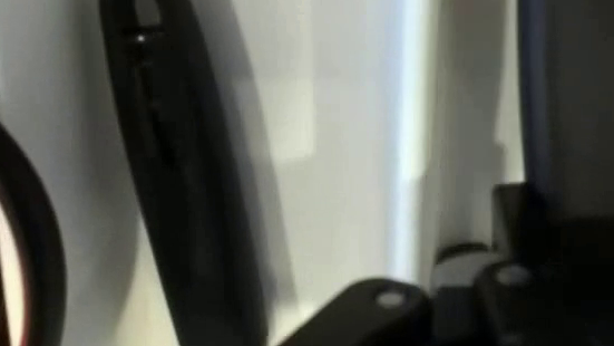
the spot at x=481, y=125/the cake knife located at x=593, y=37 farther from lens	the spot at x=481, y=125
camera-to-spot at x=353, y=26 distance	21.4 centimeters
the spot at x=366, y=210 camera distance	23.1 centimeters
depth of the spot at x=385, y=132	22.2 centimeters
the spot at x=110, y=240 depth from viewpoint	23.9 centimeters
